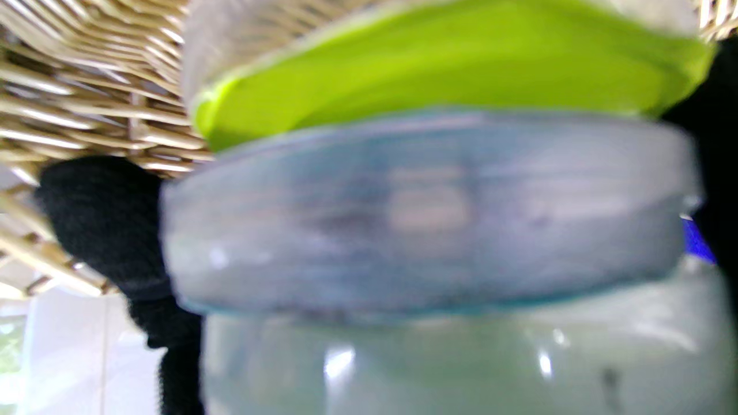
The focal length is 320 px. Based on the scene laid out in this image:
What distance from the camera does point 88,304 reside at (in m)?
0.27

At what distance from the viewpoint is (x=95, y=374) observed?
0.26 metres

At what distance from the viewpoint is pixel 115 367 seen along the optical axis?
272 millimetres

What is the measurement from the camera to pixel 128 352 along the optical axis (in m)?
0.28

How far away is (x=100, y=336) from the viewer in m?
0.27

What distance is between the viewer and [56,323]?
25.9 centimetres

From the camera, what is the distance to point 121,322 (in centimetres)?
28.4

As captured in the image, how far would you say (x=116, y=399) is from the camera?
26.5 centimetres

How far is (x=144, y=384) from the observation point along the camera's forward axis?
0.28 meters
